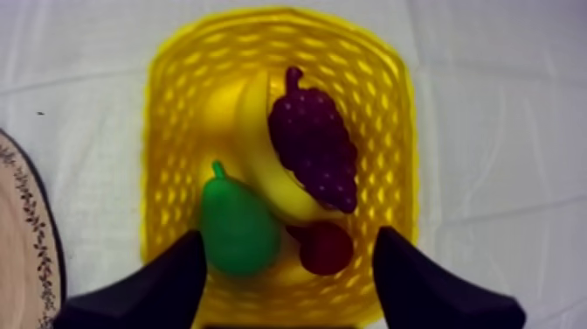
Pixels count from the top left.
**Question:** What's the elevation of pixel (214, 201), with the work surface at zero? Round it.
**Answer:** About 4 centimetres.

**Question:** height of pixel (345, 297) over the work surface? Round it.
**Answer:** About 7 centimetres.

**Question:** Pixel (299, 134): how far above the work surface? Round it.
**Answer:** About 4 centimetres.

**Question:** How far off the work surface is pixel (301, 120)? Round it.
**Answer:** About 4 centimetres.

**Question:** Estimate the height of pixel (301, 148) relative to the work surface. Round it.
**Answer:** About 4 centimetres.

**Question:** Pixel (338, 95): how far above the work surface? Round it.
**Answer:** About 2 centimetres.

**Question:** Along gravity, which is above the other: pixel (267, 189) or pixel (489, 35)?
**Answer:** Pixel (267, 189).

